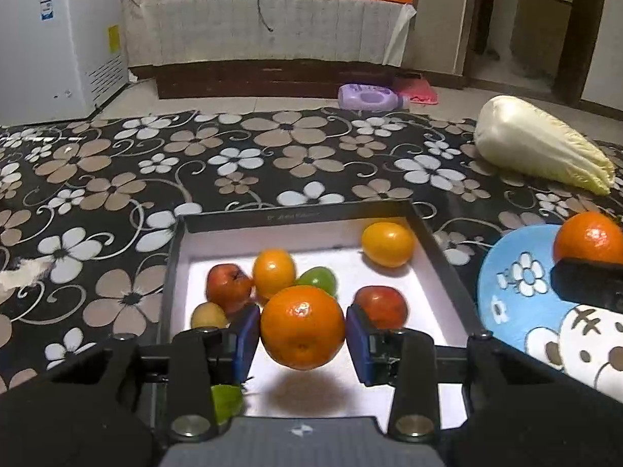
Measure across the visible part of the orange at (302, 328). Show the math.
Real size ≈ 3.5 cm
Edges: (302, 286), (302, 370)
Size in pixels = 370 − 286 = 84 px
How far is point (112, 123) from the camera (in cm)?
47.8
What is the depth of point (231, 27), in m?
1.515
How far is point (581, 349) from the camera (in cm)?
21.3
